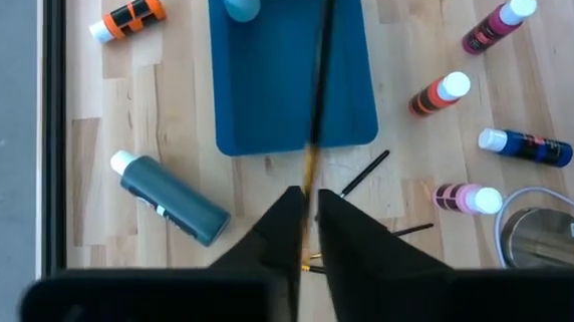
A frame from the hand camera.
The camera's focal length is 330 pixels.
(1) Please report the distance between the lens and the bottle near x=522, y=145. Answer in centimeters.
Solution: 39.5 cm.
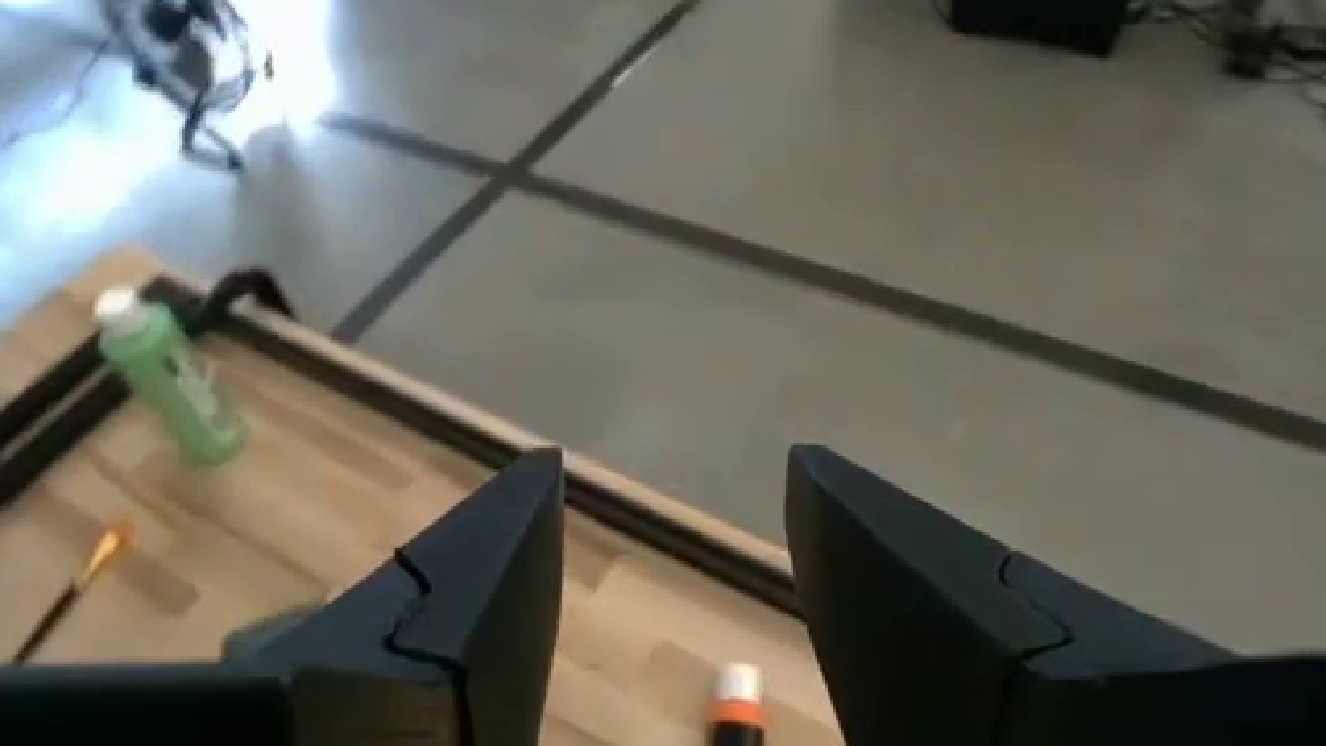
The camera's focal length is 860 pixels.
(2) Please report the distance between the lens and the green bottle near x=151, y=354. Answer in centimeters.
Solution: 59.8 cm.
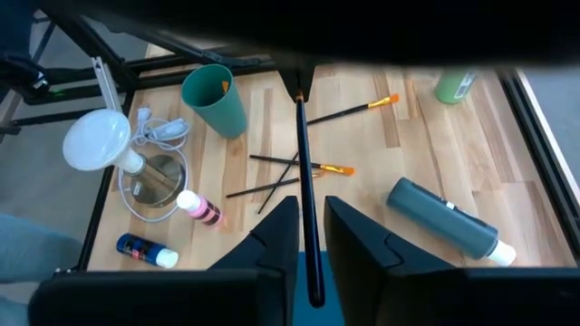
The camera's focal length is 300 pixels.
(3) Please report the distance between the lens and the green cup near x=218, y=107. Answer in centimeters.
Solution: 46.7 cm.
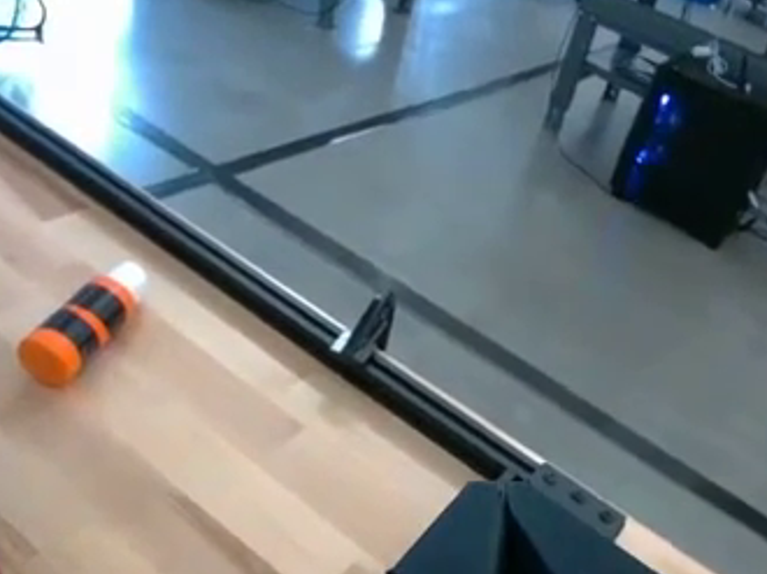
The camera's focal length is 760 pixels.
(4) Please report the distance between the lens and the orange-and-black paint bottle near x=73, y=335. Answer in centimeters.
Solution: 44.7 cm.
